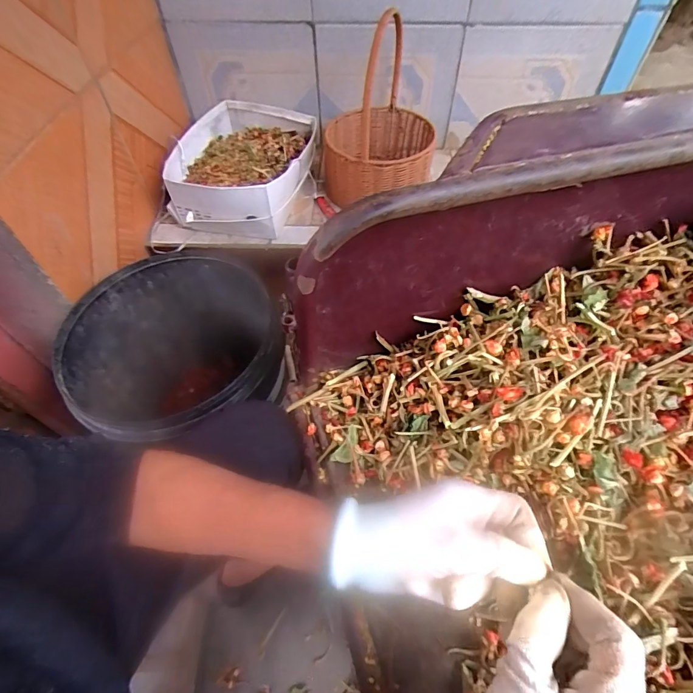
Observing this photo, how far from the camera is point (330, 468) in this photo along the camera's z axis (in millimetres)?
391

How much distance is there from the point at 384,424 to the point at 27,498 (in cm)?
28.2

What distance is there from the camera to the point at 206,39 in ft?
2.507

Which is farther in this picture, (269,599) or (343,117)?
(343,117)

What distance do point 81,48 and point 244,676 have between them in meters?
0.983

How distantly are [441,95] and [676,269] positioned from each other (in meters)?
0.695

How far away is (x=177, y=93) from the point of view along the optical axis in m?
0.877

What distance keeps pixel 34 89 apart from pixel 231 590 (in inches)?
30.38

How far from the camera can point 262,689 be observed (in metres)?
0.619

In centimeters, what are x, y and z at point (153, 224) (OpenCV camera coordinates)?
(-37.2, -23.5, 77.7)

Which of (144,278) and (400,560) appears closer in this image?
(400,560)

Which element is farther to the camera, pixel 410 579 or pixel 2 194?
pixel 2 194

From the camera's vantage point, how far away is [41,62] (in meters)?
0.523

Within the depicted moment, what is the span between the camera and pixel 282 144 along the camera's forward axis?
0.812 m

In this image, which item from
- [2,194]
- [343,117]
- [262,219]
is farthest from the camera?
[343,117]

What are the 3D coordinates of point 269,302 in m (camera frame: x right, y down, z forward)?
(-0.133, -0.076, 0.699)

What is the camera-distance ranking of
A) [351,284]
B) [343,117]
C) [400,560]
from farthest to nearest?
[343,117], [351,284], [400,560]

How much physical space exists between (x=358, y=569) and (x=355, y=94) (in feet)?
3.112

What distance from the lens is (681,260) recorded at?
37.4 cm

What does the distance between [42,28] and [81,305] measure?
14.19 inches

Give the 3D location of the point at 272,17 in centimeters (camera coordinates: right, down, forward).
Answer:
(-14.5, -64.5, 78.9)

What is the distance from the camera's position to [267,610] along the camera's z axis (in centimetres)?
66.0

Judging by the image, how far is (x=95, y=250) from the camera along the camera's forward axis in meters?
0.650
